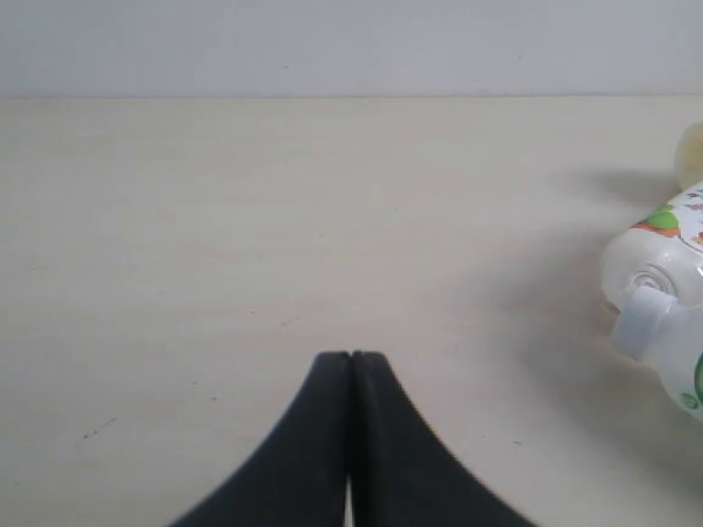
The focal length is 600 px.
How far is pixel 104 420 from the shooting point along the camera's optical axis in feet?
1.037

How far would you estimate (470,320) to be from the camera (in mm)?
373

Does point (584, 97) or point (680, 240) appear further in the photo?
point (584, 97)

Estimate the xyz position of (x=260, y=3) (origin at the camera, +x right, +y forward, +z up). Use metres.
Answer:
(-0.090, 0.593, 0.259)

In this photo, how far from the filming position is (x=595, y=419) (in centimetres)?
31.4

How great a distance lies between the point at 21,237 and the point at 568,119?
0.513m

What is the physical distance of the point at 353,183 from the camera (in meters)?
0.511

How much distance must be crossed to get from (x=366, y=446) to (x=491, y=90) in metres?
0.631

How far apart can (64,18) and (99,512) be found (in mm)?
512

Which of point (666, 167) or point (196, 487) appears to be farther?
point (666, 167)

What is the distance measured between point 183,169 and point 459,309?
286 millimetres

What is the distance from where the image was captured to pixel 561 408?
0.319m

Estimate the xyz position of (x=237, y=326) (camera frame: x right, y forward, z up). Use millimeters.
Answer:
(-70, 370, -38)

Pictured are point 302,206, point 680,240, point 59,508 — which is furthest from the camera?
point 302,206

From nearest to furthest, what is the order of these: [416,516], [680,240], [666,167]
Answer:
[416,516]
[680,240]
[666,167]

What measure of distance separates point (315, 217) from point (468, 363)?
179 millimetres

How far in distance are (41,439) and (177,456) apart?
0.071 metres

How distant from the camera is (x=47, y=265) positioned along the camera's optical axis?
0.421 metres

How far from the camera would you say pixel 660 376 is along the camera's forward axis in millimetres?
305

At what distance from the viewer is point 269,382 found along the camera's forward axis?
333 millimetres

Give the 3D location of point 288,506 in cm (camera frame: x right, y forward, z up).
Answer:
(-0.7, 6.8, -2.7)

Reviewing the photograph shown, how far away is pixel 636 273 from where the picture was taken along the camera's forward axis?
0.339m

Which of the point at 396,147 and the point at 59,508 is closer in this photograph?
the point at 59,508
